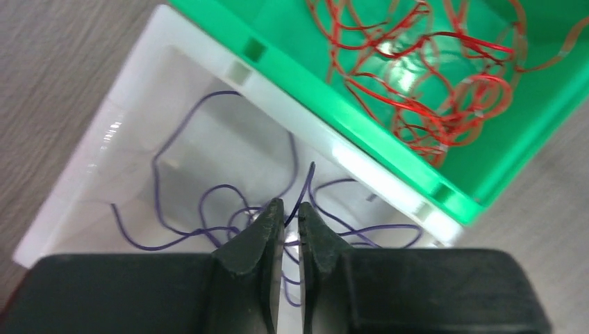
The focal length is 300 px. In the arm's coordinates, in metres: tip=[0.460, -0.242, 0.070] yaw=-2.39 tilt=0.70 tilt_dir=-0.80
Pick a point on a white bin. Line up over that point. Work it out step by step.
White bin: pixel (91, 167)
Going straight down, the gripper lands at: (291, 184)
Offset right in the picture ≈ -0.077 m
Offset up in the picture ≈ 0.024 m
Picture right, in the arm's axes = (cos(yaw), sin(yaw)) = (cos(-2.39), sin(-2.39)) = (-0.731, -0.683)
Picture up, in the arm's axes = (-sin(yaw), cos(yaw)) = (0.683, -0.731)
Move = offset right * picture right + offset up * picture up = -0.077 * (-0.731, -0.683) + 0.024 * (0.683, -0.731) = (0.073, 0.035) m
Goal = tip + move = (0.460, -0.242) + (0.073, 0.035) = (0.533, -0.207) m
Distance to move = sqrt(0.073^2 + 0.035^2) = 0.081 m
Lined up already (within 0.02 m)? 0.081 >= 0.02, so no
